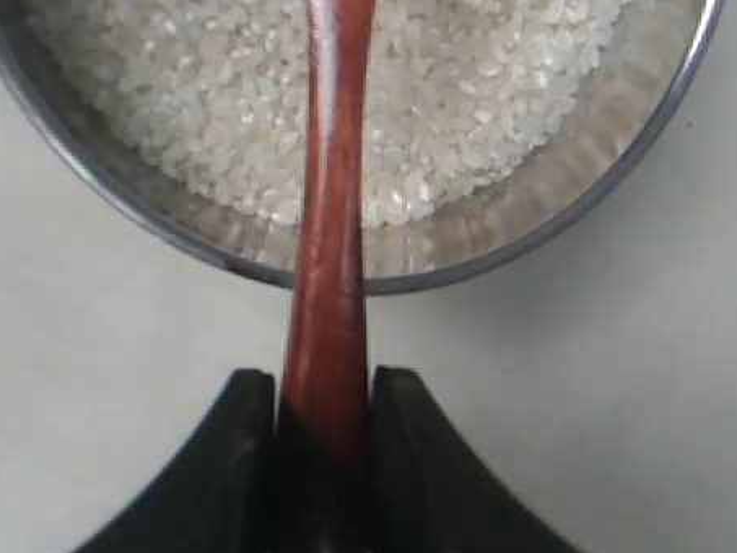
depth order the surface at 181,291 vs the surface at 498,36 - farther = The surface at 181,291
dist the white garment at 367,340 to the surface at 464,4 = Not in frame
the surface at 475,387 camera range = 24 cm
